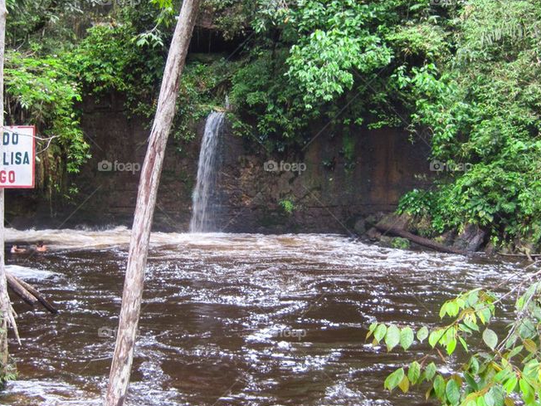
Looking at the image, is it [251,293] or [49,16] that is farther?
[49,16]

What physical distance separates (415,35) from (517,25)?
277 cm

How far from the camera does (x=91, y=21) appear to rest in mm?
23287

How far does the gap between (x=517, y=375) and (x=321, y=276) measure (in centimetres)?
972

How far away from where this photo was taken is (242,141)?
18.1m

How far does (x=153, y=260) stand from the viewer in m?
13.8

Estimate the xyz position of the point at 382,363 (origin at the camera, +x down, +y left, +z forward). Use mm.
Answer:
(1779, -1249, 7772)

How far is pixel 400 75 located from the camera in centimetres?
1584

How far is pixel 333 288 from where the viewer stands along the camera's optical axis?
11468 mm

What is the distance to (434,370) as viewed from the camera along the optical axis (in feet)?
10.1

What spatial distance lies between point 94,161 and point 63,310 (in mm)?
8908

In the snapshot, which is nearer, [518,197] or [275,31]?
[518,197]

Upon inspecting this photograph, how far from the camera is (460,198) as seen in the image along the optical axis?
15758 millimetres

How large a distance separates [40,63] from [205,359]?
18.0 ft

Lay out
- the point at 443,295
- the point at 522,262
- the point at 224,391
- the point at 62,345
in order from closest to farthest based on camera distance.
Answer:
1. the point at 224,391
2. the point at 62,345
3. the point at 443,295
4. the point at 522,262

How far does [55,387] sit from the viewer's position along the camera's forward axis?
673 cm

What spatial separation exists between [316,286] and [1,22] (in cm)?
684

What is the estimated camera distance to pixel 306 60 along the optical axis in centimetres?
1577

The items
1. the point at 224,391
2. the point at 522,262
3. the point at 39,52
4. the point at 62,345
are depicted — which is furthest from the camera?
the point at 39,52

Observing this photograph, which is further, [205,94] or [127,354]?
[205,94]

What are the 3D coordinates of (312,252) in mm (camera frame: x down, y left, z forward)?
(1064, -894, 14983)

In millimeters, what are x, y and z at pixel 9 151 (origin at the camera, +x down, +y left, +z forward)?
(-459, 2332, 6287)

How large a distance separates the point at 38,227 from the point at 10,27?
17.6 feet
